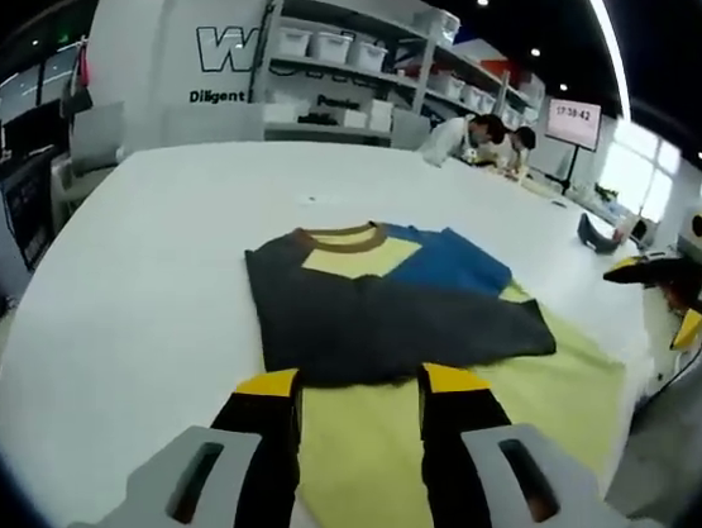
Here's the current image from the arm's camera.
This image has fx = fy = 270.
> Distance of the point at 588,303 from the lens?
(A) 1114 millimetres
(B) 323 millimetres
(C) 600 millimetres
(B)
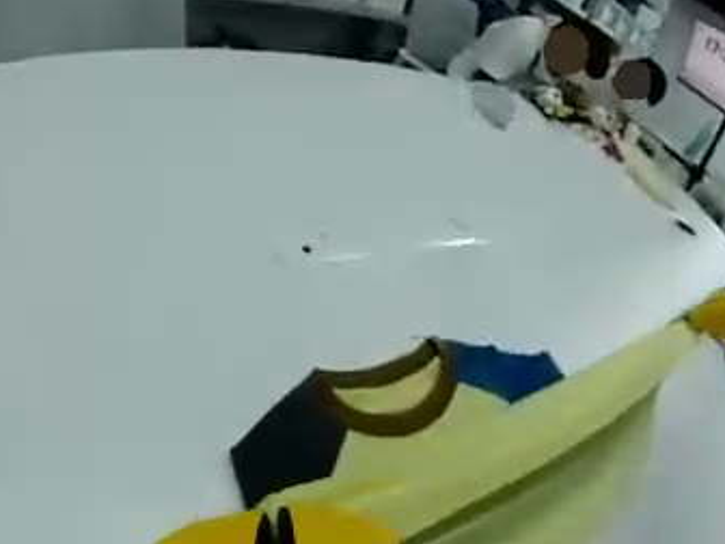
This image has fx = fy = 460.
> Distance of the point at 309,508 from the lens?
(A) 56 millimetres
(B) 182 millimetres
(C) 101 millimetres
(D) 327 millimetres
(C)
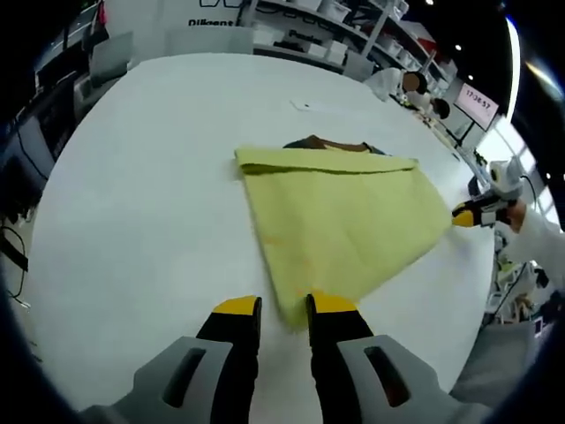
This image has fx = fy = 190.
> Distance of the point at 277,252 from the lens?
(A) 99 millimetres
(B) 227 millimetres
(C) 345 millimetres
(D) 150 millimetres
(D)
